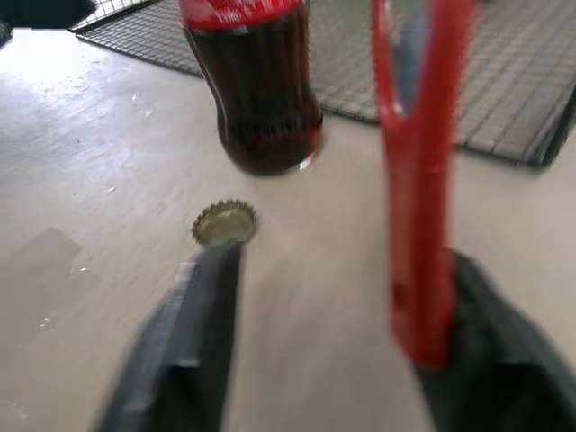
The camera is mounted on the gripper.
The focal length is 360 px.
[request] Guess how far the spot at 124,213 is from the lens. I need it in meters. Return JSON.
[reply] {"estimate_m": 0.191}
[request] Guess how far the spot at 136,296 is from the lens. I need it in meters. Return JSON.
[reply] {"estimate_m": 0.152}
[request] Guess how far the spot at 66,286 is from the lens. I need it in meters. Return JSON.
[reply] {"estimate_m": 0.162}
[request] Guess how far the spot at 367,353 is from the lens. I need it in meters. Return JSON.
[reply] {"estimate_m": 0.115}
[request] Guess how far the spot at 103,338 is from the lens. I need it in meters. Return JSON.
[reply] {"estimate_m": 0.141}
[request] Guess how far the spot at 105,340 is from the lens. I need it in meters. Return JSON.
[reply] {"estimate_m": 0.140}
